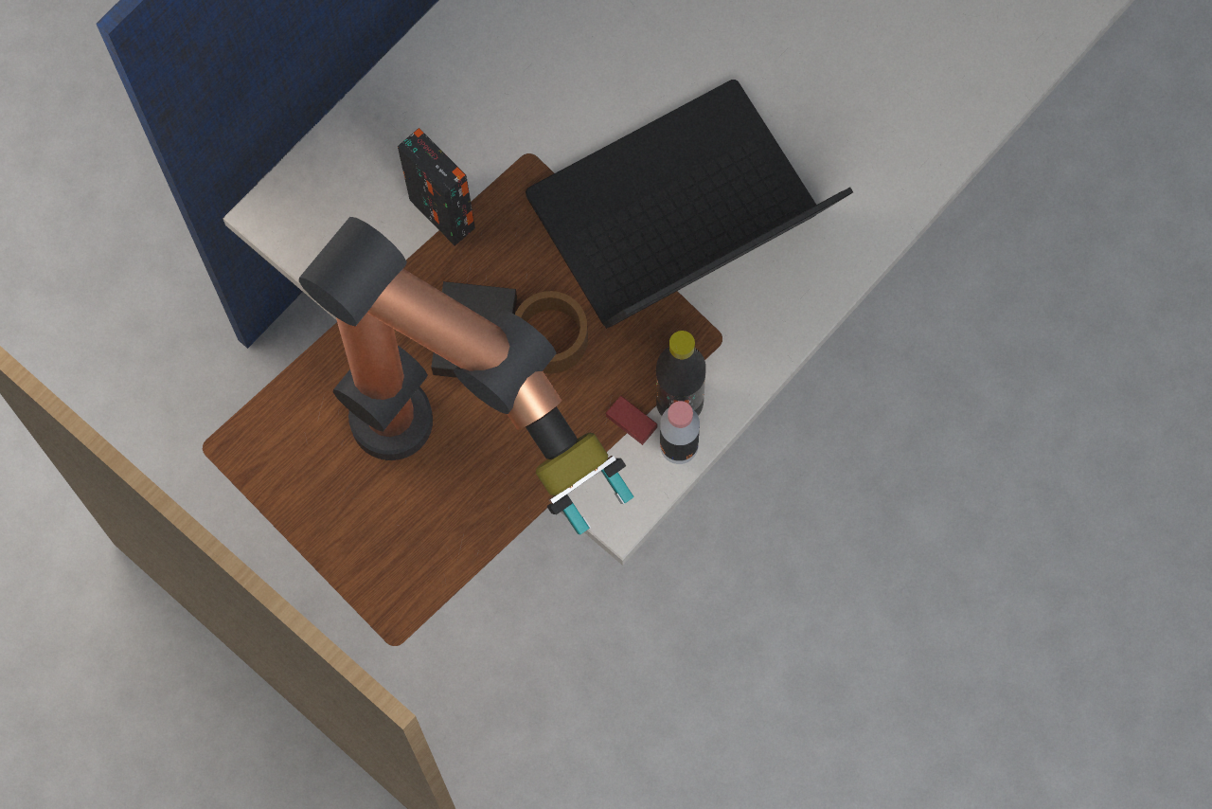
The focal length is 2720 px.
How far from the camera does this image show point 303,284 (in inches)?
112.74

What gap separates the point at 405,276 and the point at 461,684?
47.94 inches

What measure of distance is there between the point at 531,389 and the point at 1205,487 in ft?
4.718

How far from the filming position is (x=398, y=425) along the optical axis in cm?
333.6

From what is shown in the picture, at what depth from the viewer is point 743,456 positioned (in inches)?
160.32

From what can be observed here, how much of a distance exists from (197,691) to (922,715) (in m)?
1.059

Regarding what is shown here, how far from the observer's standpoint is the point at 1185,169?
13.775 ft

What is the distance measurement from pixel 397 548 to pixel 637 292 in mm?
445

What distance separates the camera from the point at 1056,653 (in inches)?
156.55

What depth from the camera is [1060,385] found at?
4.098 m

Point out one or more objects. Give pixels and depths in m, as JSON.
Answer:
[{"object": "laptop", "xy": [672, 203], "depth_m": 3.481}, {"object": "block", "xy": [632, 420], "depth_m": 3.389}]

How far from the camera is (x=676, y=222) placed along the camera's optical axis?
11.391ft

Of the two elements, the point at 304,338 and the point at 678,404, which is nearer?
the point at 678,404

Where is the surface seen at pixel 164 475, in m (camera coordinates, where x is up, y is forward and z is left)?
(-0.106, 4.076, 0.662)

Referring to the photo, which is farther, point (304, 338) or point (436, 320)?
point (304, 338)

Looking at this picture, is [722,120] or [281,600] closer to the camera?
[281,600]

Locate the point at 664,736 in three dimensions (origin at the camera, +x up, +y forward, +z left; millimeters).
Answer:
(-482, 3948, -85)

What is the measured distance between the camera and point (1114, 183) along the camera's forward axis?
13.758 ft
